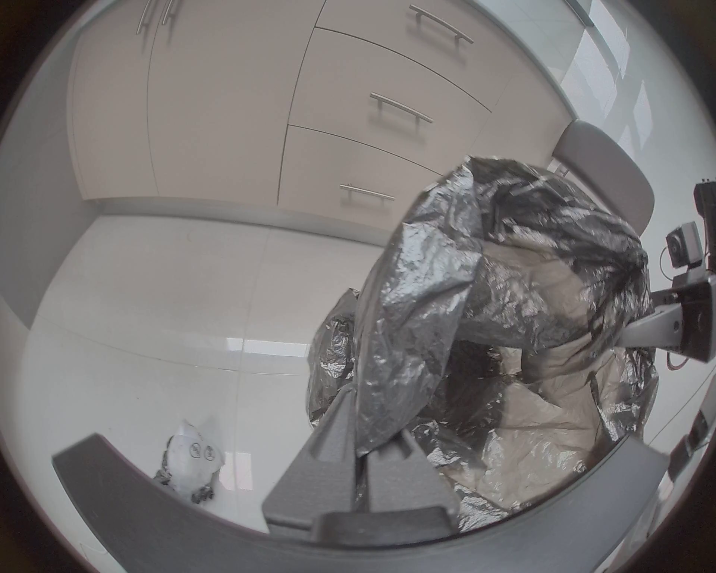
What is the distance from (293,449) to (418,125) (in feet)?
2.365

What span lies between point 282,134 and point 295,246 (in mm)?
319

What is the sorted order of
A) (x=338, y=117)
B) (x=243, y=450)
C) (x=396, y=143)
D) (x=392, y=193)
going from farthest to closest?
(x=392, y=193), (x=396, y=143), (x=338, y=117), (x=243, y=450)

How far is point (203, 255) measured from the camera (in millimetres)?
443

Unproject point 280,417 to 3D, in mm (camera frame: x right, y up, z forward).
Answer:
(-142, -238, 297)

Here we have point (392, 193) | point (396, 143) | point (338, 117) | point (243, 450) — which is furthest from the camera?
point (392, 193)

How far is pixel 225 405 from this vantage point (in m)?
0.273

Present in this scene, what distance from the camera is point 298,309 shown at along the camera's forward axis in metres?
0.454

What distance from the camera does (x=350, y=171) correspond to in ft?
1.461

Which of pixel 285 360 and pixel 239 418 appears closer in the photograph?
pixel 239 418

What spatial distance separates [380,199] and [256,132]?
361 mm

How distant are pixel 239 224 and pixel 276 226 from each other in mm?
126

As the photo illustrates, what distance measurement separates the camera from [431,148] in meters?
0.408

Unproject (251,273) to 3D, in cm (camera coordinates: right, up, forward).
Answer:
(-28.0, 3.6, 46.8)

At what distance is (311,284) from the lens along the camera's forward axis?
51.2 cm

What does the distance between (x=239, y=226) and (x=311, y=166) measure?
317 mm

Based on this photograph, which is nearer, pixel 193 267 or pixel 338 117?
pixel 338 117

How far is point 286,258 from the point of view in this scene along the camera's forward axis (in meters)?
0.539

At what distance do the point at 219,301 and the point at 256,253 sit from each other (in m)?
0.181

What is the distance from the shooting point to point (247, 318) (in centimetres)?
39.3

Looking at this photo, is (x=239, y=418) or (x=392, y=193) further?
(x=392, y=193)

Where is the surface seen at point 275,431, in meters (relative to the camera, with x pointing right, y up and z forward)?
(-0.147, -0.258, 0.278)

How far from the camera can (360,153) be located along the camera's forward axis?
41.0cm
